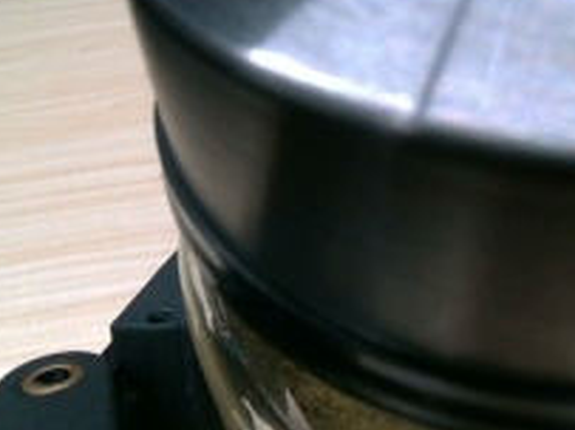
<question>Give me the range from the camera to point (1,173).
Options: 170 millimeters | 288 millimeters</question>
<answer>288 millimeters</answer>
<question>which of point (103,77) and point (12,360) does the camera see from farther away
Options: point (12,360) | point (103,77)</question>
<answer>point (103,77)</answer>
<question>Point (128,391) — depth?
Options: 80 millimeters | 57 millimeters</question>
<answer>80 millimeters</answer>
